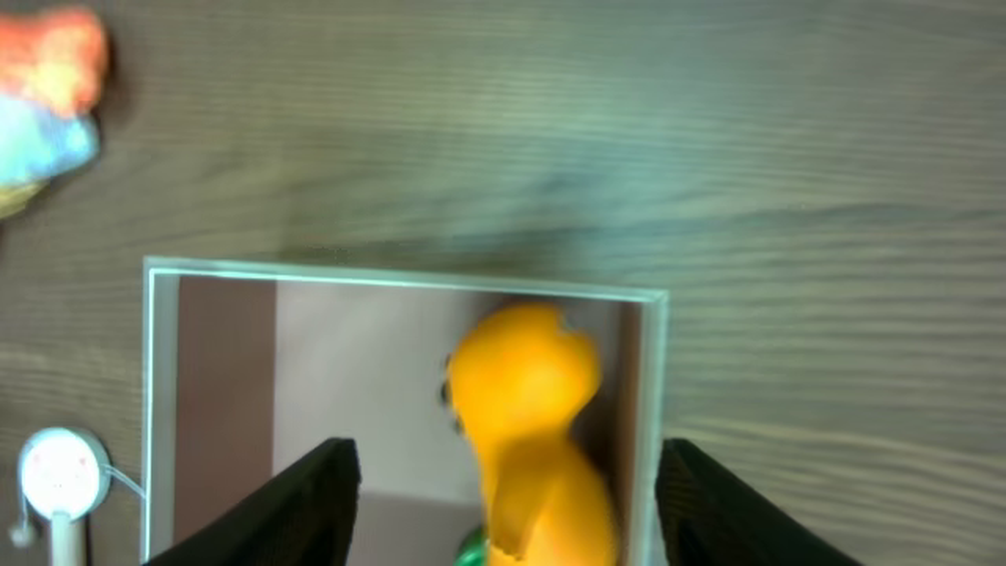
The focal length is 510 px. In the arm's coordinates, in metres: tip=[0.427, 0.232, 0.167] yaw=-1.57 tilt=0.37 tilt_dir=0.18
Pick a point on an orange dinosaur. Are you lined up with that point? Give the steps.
Orange dinosaur: at (525, 363)
Going straight down, the gripper lands at: (519, 345)
Gap right in the picture ~ 0.003 m
Gap up in the picture ~ -0.007 m
Picture right, in the arm's axes = (cos(yaw), sin(yaw)) = (cos(-1.57), sin(-1.57)) = (0.001, -1.000)
Picture up, in the arm's axes = (-sin(yaw), cos(yaw)) = (1.000, 0.001)
Move = gap right * picture right + gap up * picture up = 0.003 * (0.001, -1.000) + (-0.007) * (1.000, 0.001) = (-0.007, -0.003) m
Target = tip + move = (0.427, 0.232) + (-0.007, -0.003) = (0.420, 0.229) m
Distance to move = sqrt((-0.007)**2 + (-0.003)**2) = 0.008 m
Lined up (within 0.02 m)? 0.008 < 0.02, so yes
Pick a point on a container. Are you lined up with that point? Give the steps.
Container: at (294, 351)
Going straight down, the gripper lands at: (519, 345)
Gap right in the picture ~ -0.127 m
Gap up in the picture ~ -0.017 m
Picture right, in the arm's axes = (cos(yaw), sin(yaw)) = (cos(-1.57), sin(-1.57)) = (0.001, -1.000)
Picture up, in the arm's axes = (-sin(yaw), cos(yaw)) = (1.000, 0.001)
Move = gap right * picture right + gap up * picture up = -0.127 * (0.001, -1.000) + (-0.017) * (1.000, 0.001) = (-0.017, 0.127) m
Target = tip + move = (0.427, 0.232) + (-0.017, 0.127) = (0.410, 0.359) m
Distance to move = sqrt((-0.017)**2 + 0.127**2) = 0.128 m
Lined up (within 0.02 m)? 0.128 >= 0.02, so no
